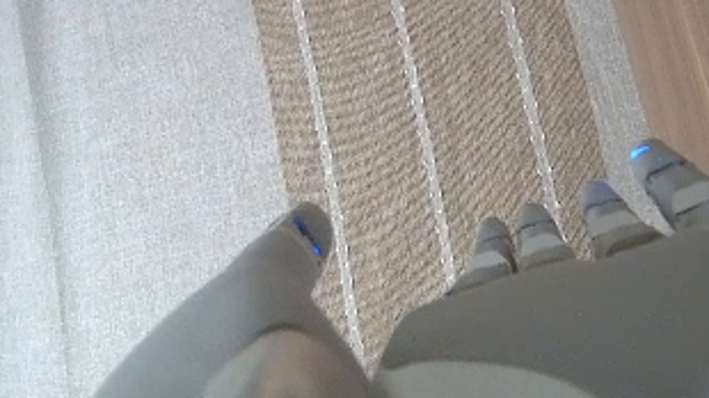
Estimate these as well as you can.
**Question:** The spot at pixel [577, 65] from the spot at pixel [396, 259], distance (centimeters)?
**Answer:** 23.9 cm

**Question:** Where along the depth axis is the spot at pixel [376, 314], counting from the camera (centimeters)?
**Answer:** 50.6 cm

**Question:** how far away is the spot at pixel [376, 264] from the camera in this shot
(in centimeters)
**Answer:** 50.5 cm

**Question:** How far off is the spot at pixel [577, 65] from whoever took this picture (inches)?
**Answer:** 17.4 in

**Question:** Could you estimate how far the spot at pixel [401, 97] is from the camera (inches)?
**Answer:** 19.5 in

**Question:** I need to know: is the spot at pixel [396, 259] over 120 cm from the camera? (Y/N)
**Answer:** N

